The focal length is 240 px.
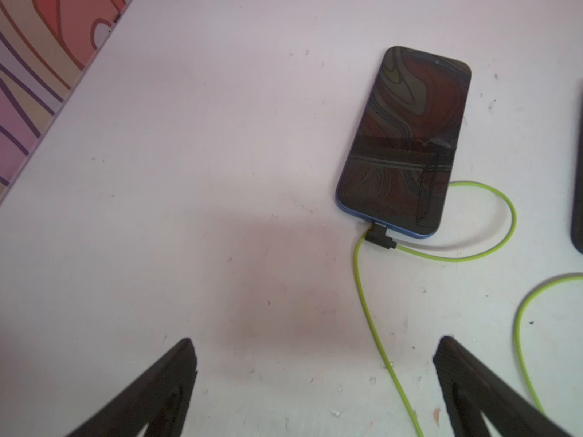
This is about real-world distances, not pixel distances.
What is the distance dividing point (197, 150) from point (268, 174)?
5.8cm

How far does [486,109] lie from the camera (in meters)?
0.187

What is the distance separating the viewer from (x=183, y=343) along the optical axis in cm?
9.3

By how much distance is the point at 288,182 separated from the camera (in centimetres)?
17.8

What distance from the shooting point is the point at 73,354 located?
0.159 meters

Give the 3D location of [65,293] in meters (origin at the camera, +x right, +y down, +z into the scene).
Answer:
(-0.142, 0.045, 0.169)

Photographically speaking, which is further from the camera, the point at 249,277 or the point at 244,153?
the point at 244,153

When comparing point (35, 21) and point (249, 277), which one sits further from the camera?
point (35, 21)

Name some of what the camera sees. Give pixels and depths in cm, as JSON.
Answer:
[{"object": "plug", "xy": [379, 236], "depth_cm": 15.8}]

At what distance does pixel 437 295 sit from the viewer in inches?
5.93

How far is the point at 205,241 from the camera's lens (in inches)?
6.74

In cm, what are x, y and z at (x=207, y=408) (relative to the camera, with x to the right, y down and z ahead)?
(-4.6, 10.1, 14.4)

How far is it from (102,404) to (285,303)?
0.113m

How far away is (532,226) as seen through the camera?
0.158 meters

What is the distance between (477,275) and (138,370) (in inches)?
8.57

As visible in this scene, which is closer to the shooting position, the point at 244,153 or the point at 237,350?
the point at 237,350

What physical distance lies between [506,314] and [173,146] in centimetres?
25.5

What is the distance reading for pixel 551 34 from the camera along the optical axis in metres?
0.204
